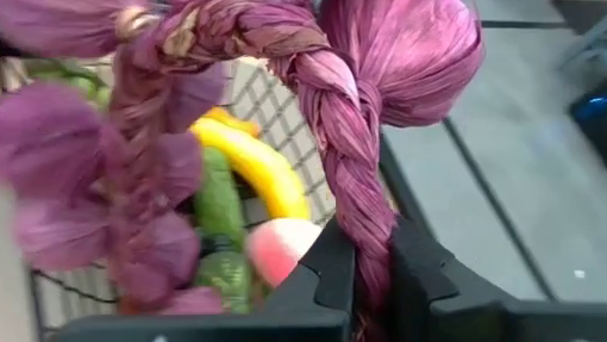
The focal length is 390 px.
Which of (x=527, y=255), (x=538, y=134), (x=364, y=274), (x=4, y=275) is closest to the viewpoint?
(x=364, y=274)

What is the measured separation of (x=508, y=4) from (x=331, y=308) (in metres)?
3.485

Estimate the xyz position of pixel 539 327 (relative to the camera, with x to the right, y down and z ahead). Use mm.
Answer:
(22, 14, 34)

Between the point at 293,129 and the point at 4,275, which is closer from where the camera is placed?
the point at 4,275

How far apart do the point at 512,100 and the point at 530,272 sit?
3.632ft

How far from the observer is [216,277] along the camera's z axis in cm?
26.9

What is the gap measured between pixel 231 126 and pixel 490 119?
2.076 metres

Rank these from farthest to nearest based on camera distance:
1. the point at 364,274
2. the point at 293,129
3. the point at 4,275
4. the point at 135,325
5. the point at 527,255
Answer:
1. the point at 527,255
2. the point at 293,129
3. the point at 4,275
4. the point at 364,274
5. the point at 135,325

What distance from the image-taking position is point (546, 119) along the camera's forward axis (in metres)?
2.325

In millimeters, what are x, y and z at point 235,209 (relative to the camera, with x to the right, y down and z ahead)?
(-55, 31, 317)

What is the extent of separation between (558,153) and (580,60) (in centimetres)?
119.8

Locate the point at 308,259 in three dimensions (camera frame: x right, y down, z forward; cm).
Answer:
(0.1, 1.8, 7.8)

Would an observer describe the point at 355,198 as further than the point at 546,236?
No

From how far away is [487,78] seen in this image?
2.306 m

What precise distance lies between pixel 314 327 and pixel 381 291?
5.3 centimetres

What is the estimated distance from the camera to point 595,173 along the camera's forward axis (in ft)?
7.312

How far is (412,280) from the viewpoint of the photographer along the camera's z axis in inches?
2.73

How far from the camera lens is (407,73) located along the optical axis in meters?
0.101

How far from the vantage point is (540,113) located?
2.335m

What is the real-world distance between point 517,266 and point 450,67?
1.859 meters

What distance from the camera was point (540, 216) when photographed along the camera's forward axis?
73.60 inches

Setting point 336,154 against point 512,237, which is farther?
point 512,237

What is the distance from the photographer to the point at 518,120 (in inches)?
86.54
